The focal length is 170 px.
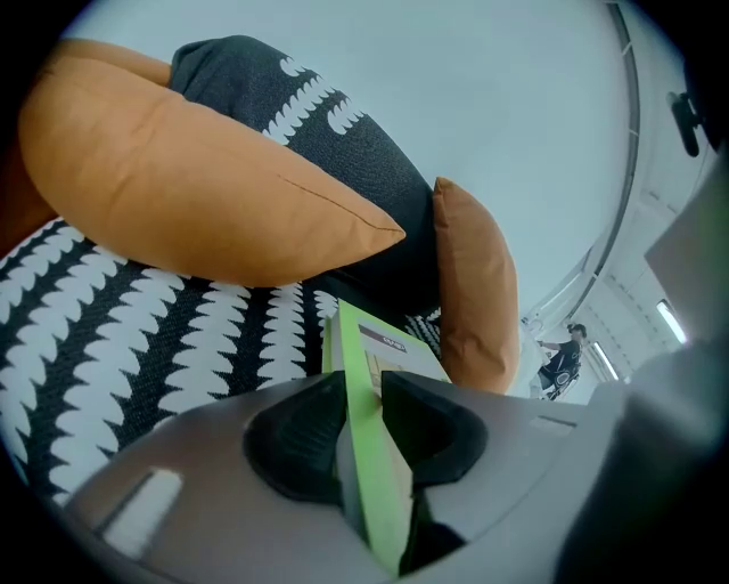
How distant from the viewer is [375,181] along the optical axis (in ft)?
0.96

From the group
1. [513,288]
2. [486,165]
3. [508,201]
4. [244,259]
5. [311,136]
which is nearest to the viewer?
[244,259]

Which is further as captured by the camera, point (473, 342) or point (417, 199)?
point (417, 199)

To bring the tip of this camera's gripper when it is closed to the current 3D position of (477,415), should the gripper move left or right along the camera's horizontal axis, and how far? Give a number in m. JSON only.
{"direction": "right", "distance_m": 0.031}

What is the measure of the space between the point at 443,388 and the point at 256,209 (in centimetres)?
15.1

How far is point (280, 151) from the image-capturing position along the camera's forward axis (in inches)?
4.33

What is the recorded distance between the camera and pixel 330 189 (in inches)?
5.31

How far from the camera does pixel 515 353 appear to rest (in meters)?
0.26

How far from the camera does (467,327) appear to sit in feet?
0.94

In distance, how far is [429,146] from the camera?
322mm

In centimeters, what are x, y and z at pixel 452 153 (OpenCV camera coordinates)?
(22.2, -33.5, 34.0)

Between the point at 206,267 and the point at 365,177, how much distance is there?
0.922ft

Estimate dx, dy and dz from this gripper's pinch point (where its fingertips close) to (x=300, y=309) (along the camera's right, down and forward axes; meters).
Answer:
(-0.090, -0.025, 0.104)

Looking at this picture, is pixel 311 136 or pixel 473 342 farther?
pixel 473 342

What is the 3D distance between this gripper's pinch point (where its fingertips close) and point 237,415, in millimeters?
85

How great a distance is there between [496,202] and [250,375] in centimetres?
72.9

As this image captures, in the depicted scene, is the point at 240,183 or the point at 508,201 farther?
the point at 508,201

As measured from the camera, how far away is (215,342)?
11.3 cm

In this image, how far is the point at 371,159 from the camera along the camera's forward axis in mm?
272

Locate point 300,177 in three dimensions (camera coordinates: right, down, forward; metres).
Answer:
(-0.049, -0.085, 0.116)

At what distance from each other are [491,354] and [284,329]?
33.5 centimetres

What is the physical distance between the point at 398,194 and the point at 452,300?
0.770ft

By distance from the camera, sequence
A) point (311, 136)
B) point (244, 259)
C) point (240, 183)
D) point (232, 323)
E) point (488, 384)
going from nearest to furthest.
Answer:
1. point (240, 183)
2. point (244, 259)
3. point (232, 323)
4. point (311, 136)
5. point (488, 384)

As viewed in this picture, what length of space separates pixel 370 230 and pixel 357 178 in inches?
7.29

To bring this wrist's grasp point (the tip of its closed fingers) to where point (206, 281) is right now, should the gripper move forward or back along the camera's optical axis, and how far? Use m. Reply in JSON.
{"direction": "forward", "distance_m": 0.031}

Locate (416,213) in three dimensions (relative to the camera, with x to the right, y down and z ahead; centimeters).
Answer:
(11.3, -15.9, 34.8)

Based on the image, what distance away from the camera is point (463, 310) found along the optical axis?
292mm
